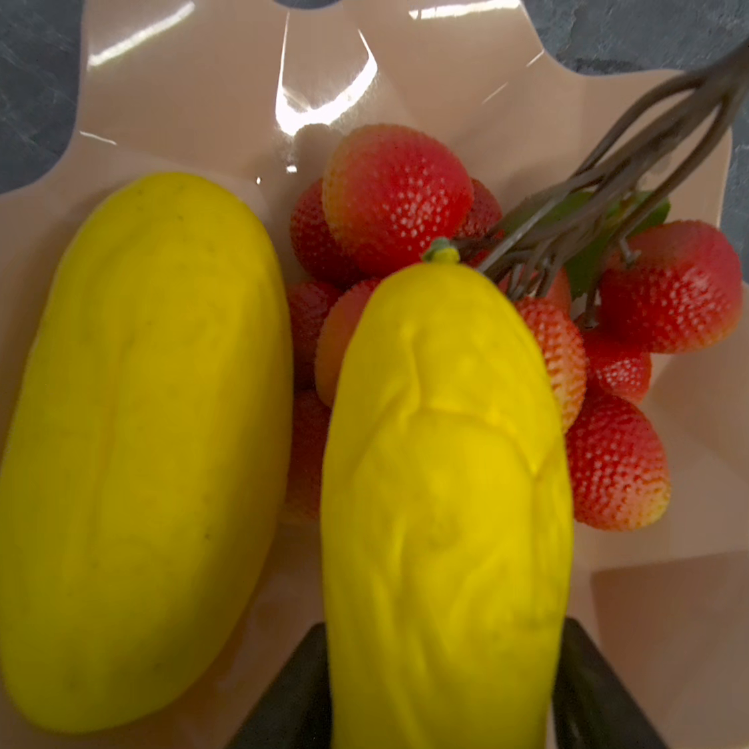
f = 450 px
From where this photo was taken, how far away is the fruit bowl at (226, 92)?
Answer:
0.140 metres
Does the fruit bowl appear on the left or right relative to the tool tip?
Answer:
Left
